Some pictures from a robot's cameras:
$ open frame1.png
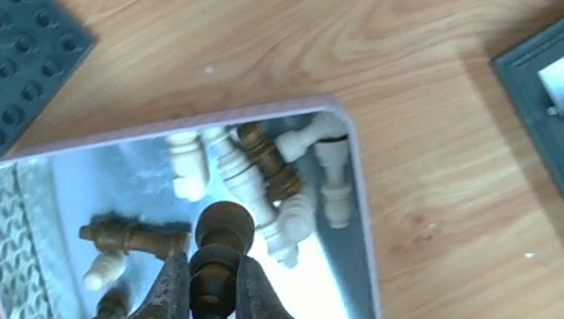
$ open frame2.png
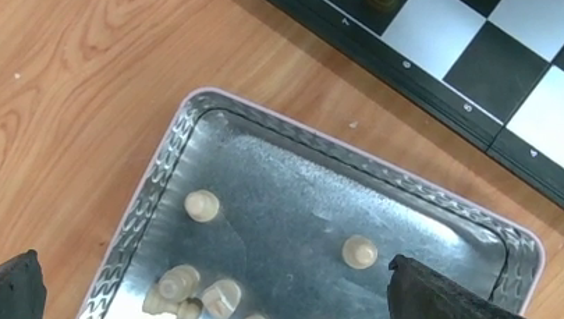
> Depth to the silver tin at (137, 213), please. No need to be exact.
around 28 centimetres
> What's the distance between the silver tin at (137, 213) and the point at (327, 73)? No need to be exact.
around 12 centimetres
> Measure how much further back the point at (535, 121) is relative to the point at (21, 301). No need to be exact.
around 17 centimetres
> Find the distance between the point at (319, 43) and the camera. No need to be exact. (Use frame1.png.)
around 29 centimetres
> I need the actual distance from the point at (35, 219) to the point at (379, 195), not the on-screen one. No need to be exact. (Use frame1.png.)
around 18 centimetres
